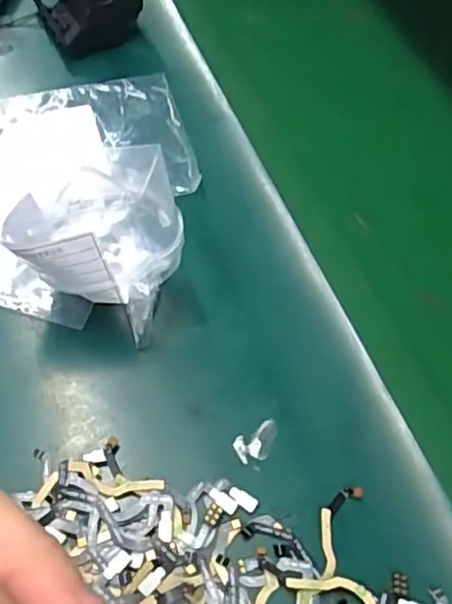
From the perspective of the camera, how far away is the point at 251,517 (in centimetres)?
23.6

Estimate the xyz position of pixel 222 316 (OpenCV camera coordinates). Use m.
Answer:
(-0.003, 0.007, 0.286)

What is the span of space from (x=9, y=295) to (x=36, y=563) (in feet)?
0.595

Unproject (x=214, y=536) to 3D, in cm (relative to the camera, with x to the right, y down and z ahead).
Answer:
(-0.5, 8.7, 23.0)

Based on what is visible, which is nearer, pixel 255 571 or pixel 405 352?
pixel 255 571

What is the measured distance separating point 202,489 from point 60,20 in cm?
31.0

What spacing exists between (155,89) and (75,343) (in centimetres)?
17.0

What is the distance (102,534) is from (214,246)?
144 millimetres

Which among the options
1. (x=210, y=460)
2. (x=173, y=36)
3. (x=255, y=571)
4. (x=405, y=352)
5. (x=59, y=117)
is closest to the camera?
(x=255, y=571)

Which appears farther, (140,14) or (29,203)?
(140,14)

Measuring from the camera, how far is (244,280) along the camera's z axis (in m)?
0.298

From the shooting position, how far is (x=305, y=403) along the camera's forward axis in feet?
0.865

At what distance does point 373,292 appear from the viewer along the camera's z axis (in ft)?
1.057

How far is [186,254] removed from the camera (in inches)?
11.89

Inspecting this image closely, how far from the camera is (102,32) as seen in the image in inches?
15.04

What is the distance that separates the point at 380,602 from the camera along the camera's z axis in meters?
0.219

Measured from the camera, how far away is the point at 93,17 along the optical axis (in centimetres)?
37.5

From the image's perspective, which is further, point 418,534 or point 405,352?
point 405,352

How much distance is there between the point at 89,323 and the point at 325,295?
10.5 centimetres

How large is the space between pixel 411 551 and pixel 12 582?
159 millimetres

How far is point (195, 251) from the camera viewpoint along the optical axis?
11.97 inches

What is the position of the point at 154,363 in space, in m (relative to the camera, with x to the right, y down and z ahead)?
(-0.032, 0.027, 0.271)

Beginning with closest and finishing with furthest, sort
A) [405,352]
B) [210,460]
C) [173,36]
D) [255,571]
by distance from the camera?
[255,571]
[210,460]
[405,352]
[173,36]
